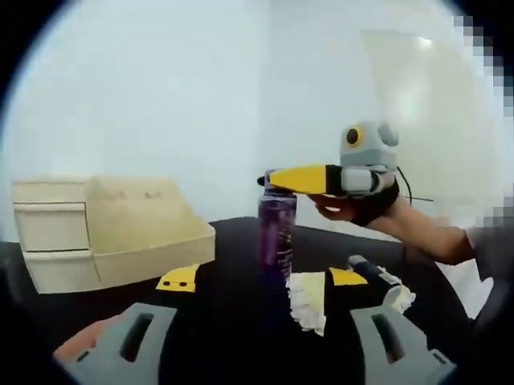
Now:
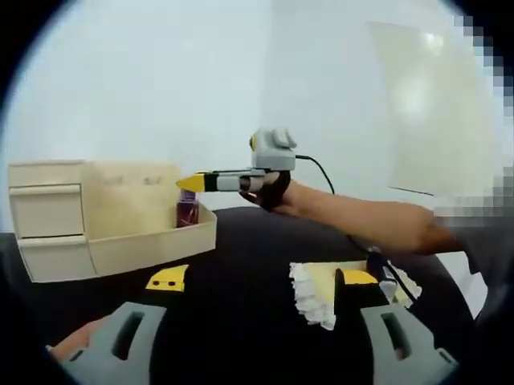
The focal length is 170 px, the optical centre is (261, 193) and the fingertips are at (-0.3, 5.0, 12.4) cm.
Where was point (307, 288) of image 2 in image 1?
[302, 297]
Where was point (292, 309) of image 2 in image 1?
[288, 317]
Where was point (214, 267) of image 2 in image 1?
[214, 277]
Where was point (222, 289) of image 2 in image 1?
[221, 297]
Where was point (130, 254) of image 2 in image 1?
[134, 266]
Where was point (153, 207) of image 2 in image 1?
[154, 220]
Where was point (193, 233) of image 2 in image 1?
[193, 245]
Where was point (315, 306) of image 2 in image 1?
[309, 315]
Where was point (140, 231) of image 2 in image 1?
[143, 245]
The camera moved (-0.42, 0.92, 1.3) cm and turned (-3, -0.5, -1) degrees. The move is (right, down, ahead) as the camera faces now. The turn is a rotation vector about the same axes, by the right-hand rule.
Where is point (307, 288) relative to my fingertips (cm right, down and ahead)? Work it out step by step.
Same point in image 1: (302, 297)
Lens distortion: too large to triangulate
Estimated depth: about 18.0 cm
Right of the camera: about 5.8 cm
Down from the camera: about 11.7 cm
From the fingertips = (right, down, depth) - fingertips = (5.8, 11.7, 18.0) - (-0.3, 5.0, 12.4) = (6.1, 6.7, 5.6) cm
If I closed now, would that point be between the fingertips? no
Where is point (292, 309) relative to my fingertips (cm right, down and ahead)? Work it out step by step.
Same point in image 1: (288, 317)
Lens distortion: too large to triangulate
Estimated depth: about 15.2 cm
Right of the camera: about 3.4 cm
Down from the camera: about 12.7 cm
From the fingertips = (right, down, depth) - fingertips = (3.4, 12.7, 15.2) - (-0.3, 5.0, 12.4) = (3.7, 7.7, 2.8) cm
If I closed now, would that point be between the fingertips? no
